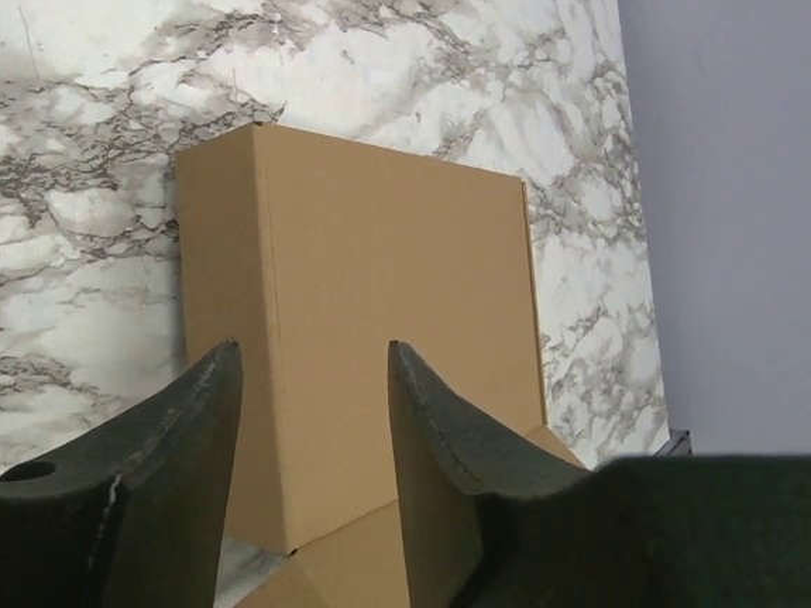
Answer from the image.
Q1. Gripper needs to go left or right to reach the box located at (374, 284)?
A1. right

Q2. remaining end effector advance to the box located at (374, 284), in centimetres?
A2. 11.5 cm

